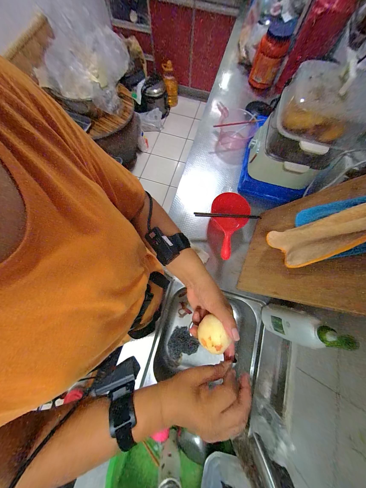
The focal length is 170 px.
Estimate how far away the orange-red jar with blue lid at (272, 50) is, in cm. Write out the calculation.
Opposite edges: (284, 21), (255, 89)
Real size ≈ 34.6 cm
Apparent size = √((284 - 255)² + (89 - 21)²) = 74 px
Depth = focal length · real size / apparent size = 170 · 34.6 / 74 = 79.5 cm
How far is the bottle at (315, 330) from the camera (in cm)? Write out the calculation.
Opposite edges: (261, 311), (356, 349)
Real size ≈ 28.1 cm
Apparent size = √((356 - 261)² + (349 - 311)²) = 102 px
Depth = focal length · real size / apparent size = 170 · 28.1 / 102 = 46.8 cm
